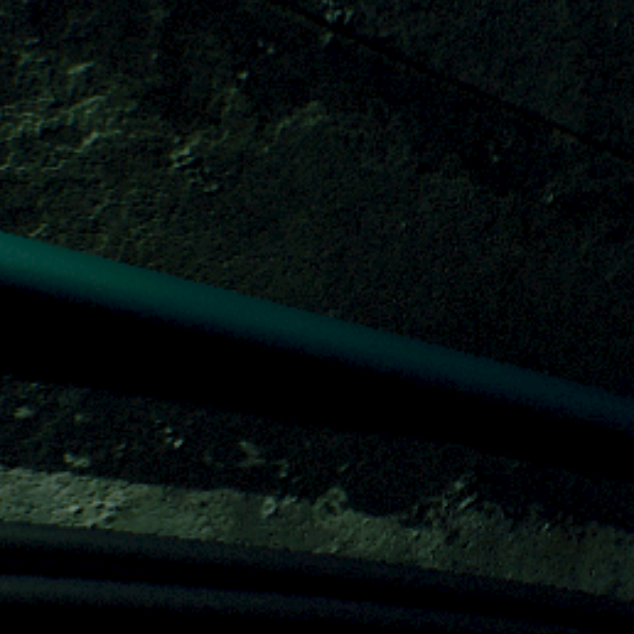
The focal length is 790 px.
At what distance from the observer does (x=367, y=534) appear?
1.85m

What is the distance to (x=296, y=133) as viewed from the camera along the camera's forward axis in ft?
5.34

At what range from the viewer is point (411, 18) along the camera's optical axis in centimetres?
160

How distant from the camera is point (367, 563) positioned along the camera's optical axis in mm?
1797

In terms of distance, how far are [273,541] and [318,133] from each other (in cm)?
89

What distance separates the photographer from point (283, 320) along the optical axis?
160 cm

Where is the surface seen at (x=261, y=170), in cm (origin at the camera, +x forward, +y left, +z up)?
(163, 9, 29)

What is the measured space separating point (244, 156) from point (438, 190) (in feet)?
1.38

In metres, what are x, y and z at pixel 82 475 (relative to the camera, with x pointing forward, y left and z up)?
(1.66, 0.43, -0.30)

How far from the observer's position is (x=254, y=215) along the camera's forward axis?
1649mm

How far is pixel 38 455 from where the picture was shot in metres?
1.63

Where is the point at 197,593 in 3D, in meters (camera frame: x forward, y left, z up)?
(1.69, 0.22, -0.56)

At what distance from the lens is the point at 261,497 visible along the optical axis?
1.78 m

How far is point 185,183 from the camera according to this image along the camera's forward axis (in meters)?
1.60
